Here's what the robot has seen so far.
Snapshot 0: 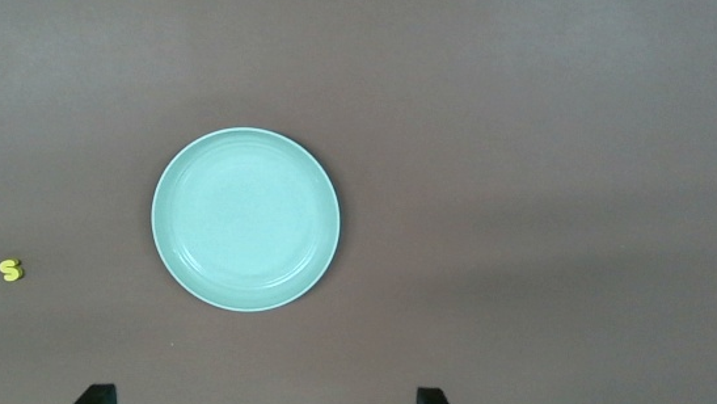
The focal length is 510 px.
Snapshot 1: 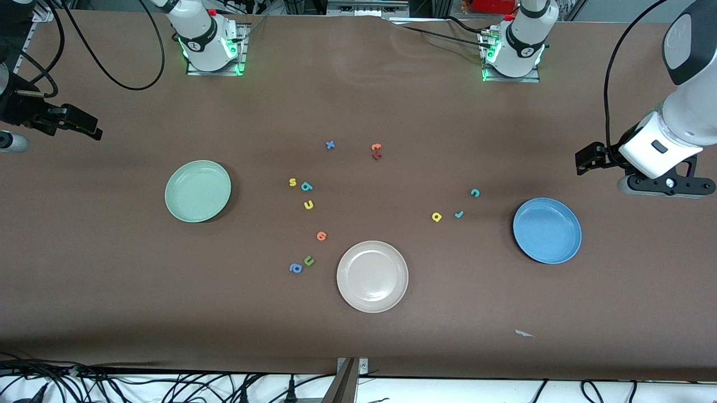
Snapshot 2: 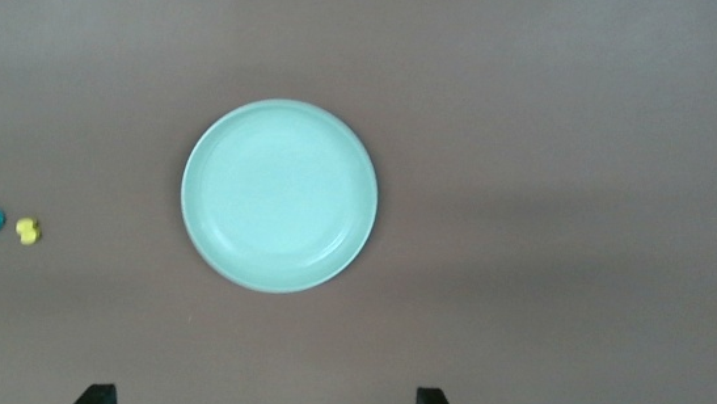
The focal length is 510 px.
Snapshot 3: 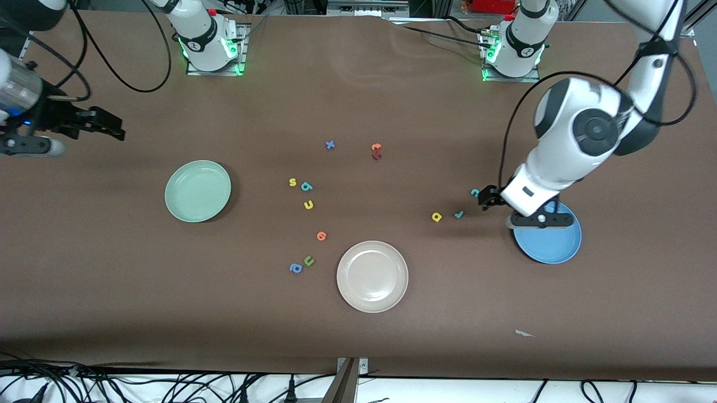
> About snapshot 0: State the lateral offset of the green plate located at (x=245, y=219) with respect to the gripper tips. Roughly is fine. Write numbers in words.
Left: five centimetres.
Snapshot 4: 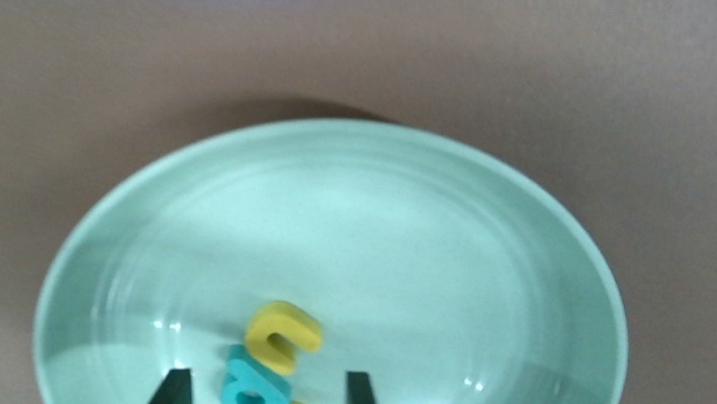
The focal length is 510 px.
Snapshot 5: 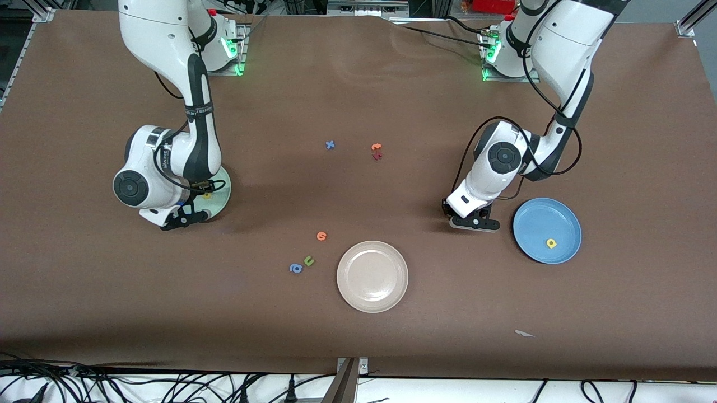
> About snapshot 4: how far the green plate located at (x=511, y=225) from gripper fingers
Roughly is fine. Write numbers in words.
Nine centimetres.
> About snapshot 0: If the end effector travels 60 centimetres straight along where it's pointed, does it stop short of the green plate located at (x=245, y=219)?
No.
